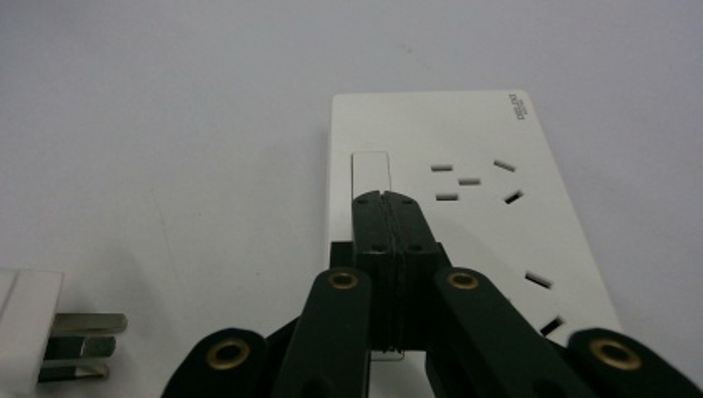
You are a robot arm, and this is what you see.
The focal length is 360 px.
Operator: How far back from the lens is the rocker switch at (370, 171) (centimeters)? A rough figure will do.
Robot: 13 cm
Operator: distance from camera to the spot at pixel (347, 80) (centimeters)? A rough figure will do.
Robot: 20 cm
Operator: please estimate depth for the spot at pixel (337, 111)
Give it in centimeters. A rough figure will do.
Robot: 15 cm
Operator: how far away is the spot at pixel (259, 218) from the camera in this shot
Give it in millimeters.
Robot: 152 mm
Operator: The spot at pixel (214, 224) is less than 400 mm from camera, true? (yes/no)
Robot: yes
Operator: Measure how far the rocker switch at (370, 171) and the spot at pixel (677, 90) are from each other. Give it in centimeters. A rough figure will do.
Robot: 18 cm
